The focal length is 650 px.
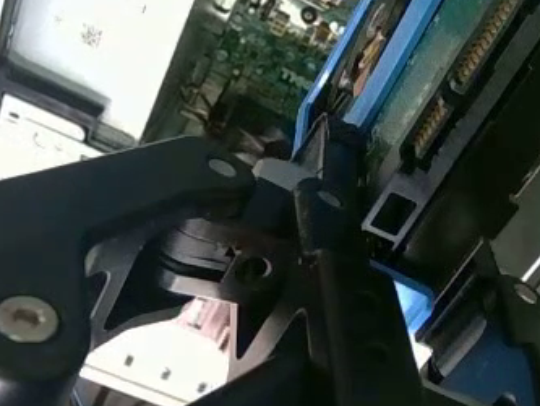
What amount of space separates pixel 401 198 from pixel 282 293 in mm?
38

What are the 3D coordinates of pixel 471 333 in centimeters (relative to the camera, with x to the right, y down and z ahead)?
(3.9, 2.5, 12.0)

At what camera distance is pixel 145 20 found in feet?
1.083

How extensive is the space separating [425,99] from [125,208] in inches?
2.50

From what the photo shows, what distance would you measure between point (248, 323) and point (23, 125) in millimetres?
282

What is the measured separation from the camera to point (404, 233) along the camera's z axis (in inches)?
5.10

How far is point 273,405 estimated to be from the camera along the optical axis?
76 mm

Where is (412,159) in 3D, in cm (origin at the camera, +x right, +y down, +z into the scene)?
(2.8, -0.8, 12.5)

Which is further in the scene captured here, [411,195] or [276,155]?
[276,155]

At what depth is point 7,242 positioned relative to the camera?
0.079m

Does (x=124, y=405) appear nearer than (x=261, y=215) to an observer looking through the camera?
No

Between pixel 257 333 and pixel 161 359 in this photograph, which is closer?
pixel 257 333

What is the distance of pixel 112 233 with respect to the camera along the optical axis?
8.9cm

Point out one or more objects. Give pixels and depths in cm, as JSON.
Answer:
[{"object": "disk", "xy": [484, 30], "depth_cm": 11.2}]

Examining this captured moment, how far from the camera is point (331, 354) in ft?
0.255

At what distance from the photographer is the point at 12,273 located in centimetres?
7.5

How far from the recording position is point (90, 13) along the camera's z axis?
1.090ft
